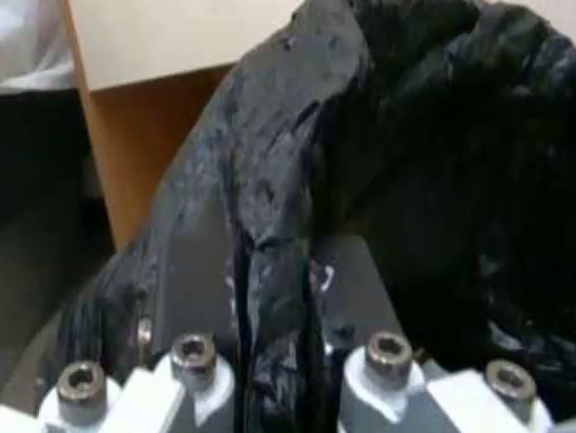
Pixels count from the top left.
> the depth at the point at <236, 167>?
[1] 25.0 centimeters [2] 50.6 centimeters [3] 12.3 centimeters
[3] 12.3 centimeters
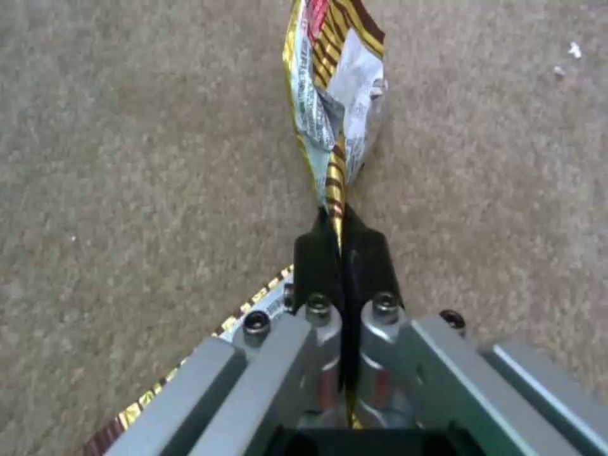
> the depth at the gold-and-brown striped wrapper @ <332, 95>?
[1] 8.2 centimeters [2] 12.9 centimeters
[2] 12.9 centimeters
